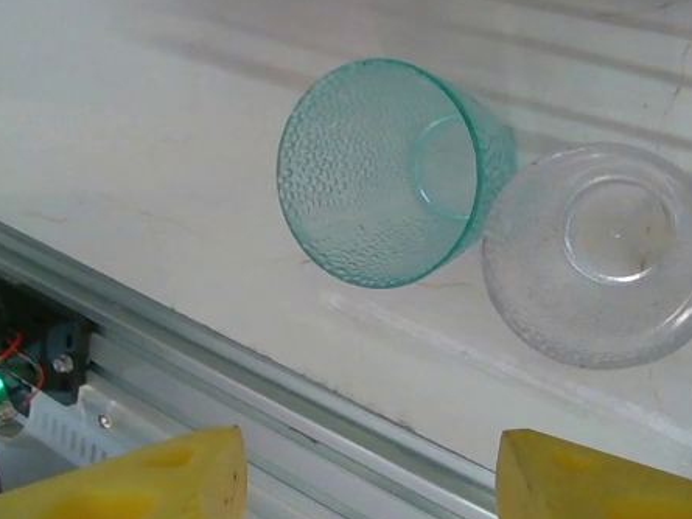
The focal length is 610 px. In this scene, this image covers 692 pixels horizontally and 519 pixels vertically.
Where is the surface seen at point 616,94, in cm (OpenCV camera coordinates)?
(11.3, -6.9, 25.0)

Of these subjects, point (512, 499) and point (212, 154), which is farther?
point (212, 154)

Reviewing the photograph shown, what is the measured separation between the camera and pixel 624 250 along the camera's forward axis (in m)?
0.26

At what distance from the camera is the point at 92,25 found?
15.52 inches

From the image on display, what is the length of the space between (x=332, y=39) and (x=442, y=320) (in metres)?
0.15

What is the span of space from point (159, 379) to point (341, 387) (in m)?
0.14

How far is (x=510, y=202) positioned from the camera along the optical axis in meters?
0.20

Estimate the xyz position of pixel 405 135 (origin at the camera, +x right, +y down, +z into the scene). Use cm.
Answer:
(2.9, -6.0, 29.5)

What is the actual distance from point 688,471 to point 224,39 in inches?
12.47

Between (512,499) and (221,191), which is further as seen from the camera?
(221,191)

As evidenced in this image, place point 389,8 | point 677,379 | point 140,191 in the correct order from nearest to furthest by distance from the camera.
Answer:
point 677,379, point 389,8, point 140,191

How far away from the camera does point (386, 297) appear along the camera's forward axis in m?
0.32

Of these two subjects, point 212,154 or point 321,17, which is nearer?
point 321,17

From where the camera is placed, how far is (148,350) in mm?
410

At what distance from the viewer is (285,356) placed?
35.6 centimetres

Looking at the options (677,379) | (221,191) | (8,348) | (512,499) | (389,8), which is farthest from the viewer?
(8,348)

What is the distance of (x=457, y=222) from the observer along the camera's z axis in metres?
0.29

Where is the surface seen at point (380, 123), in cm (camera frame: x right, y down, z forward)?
(1.1, -4.5, 20.0)

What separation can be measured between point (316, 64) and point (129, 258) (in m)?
0.19

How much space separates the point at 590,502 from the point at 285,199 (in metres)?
0.17

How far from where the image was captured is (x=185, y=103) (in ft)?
1.20

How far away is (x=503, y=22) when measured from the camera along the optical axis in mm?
268

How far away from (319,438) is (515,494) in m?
0.28
